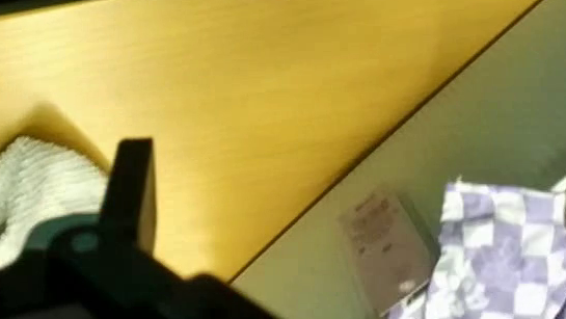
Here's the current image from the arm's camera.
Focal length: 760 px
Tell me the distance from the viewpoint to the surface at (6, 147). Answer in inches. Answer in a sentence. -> The camera sees the surface at (6, 147) at a depth of 19.7 in.
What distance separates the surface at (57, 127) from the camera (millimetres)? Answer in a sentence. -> From the viewpoint of this photo, the surface at (57, 127) is 499 mm away.
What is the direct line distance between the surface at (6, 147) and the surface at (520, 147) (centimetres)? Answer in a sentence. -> The distance of the surface at (6, 147) from the surface at (520, 147) is about 32.2 cm.
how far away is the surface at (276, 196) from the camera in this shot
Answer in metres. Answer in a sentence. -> Relative to the camera, the surface at (276, 196) sits at a depth of 0.542 m.
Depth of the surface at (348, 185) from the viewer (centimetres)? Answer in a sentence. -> The distance between the lens and the surface at (348, 185) is 52.2 cm.
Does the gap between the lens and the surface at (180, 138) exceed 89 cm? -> nope
